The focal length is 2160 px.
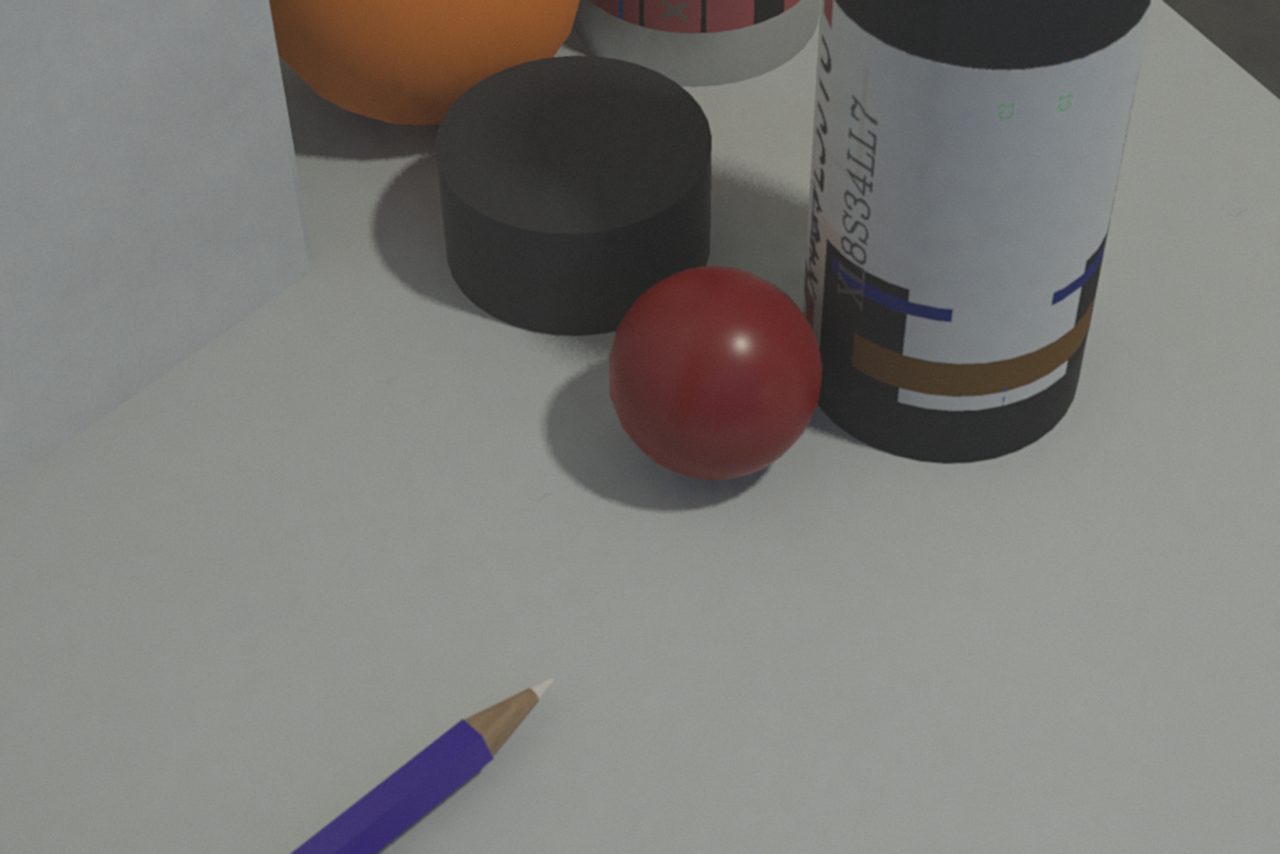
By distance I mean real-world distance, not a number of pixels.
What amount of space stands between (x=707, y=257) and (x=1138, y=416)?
0.095 metres

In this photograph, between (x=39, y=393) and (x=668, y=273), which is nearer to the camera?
(x=39, y=393)

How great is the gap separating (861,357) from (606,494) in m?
0.055

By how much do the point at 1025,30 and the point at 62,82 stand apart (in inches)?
6.47

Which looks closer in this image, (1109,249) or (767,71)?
(1109,249)

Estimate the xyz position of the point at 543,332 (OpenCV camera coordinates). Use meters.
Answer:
(-0.020, -0.019, 0.439)

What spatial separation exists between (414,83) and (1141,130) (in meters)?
0.161

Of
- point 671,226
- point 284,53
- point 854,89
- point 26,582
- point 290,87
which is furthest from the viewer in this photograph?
point 290,87

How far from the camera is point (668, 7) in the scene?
478 millimetres

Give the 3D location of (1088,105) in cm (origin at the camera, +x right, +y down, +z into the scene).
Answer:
(7.4, -5.3, 35.6)

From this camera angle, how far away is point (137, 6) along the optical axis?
14.92 inches

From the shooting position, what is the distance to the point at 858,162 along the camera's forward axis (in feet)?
1.220

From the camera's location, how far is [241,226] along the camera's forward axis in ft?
1.408

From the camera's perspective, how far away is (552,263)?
0.424m

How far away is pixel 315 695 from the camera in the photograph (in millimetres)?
379

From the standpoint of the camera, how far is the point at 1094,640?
385mm

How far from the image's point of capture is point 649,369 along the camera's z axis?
1.272ft
